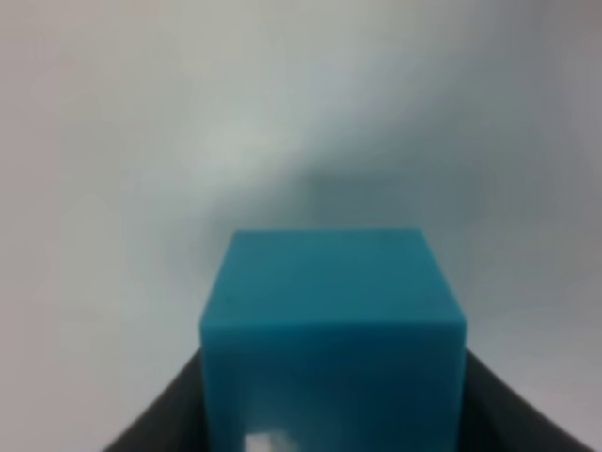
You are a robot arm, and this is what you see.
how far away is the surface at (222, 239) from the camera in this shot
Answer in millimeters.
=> Its depth is about 159 mm.
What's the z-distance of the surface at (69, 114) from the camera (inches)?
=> It's 6.2 in away.
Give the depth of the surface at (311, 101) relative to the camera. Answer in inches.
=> That's 5.8 in.
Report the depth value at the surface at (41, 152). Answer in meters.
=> Estimated at 0.160 m.
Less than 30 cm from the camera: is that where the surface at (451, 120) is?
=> Yes.
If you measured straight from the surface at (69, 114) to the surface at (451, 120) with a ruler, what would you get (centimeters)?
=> Just about 10.3 cm.
